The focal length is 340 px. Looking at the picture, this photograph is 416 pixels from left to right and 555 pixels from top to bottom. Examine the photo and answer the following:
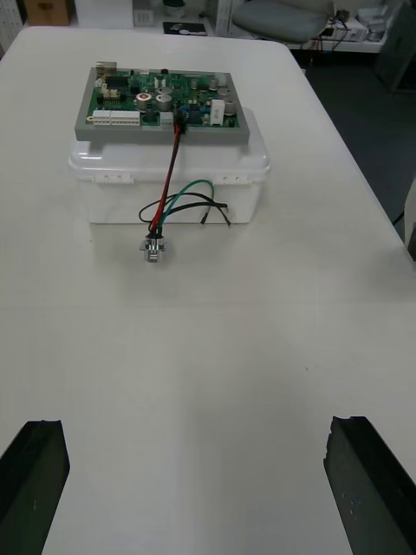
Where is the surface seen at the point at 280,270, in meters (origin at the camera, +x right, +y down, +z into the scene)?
(0.104, -0.007, 0.469)

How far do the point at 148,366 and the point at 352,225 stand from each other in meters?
0.387

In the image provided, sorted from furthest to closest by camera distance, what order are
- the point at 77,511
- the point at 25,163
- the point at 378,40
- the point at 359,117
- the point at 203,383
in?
the point at 378,40
the point at 359,117
the point at 25,163
the point at 203,383
the point at 77,511

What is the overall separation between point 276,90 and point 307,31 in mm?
1412

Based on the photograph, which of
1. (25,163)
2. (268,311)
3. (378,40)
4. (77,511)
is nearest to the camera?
(77,511)

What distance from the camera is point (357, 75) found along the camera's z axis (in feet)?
8.440

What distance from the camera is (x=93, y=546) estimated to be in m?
0.272

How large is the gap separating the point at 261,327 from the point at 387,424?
0.544ft

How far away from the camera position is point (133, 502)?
29.2cm

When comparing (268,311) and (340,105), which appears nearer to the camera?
(268,311)

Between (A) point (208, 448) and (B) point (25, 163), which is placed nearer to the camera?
(A) point (208, 448)

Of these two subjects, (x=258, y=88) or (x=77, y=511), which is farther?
(x=258, y=88)

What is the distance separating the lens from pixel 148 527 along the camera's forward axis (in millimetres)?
283

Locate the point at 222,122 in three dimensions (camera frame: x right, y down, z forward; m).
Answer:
(0.020, -0.184, 0.404)

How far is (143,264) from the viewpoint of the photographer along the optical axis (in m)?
0.456

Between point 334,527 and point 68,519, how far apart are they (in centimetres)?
22.8

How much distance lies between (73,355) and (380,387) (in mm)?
341

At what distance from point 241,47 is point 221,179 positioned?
0.774 meters

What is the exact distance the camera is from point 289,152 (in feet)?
2.150

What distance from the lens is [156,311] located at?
41.2 cm

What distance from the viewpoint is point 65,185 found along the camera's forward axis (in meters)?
0.540

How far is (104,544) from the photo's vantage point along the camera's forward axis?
0.274 meters

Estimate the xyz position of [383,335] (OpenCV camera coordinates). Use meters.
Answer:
(0.221, 0.073, 0.419)
